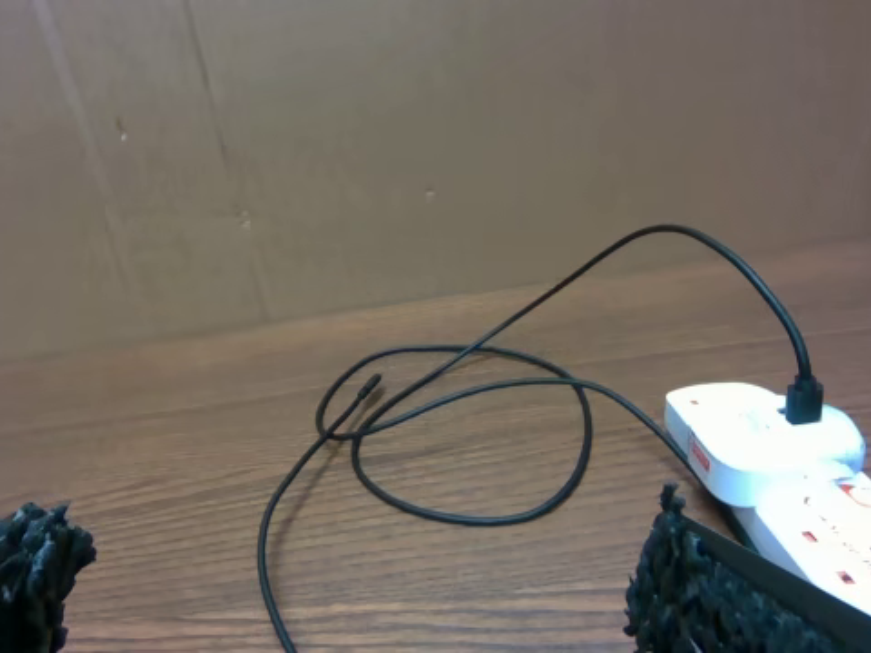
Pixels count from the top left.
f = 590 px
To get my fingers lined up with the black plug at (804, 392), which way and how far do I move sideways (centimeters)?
right by 21.2 centimeters
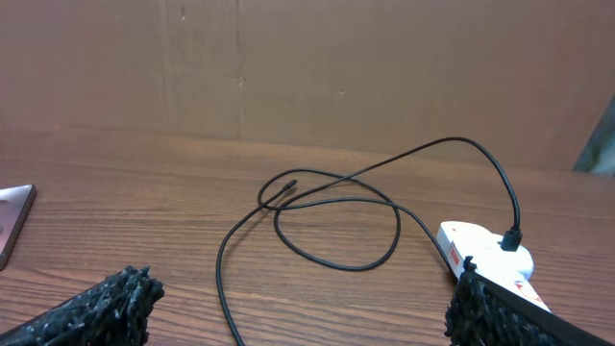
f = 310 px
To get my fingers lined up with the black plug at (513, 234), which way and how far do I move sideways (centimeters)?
right by 19.5 centimeters
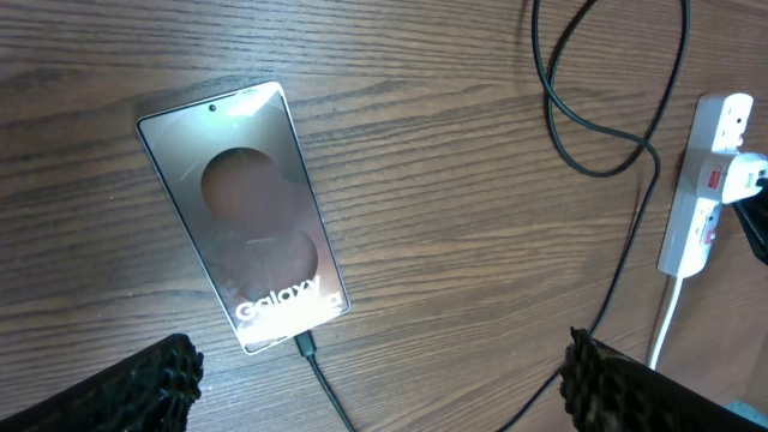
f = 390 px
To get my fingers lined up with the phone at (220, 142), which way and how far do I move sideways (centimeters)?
left by 9.1 centimeters
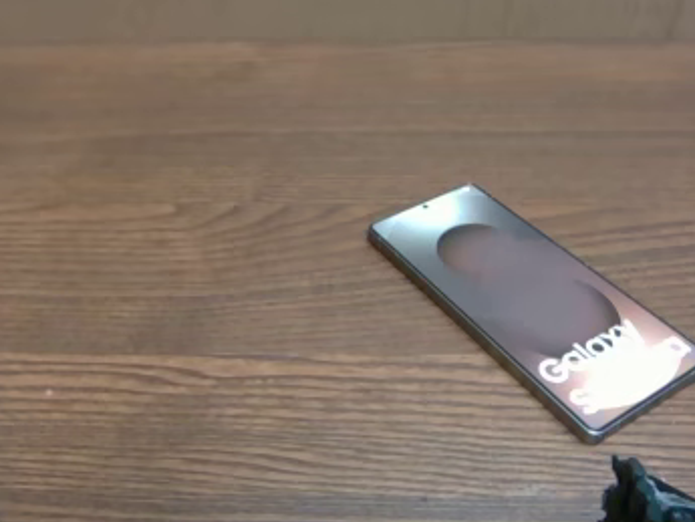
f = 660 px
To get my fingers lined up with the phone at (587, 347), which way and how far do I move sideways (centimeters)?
right by 13.2 centimeters
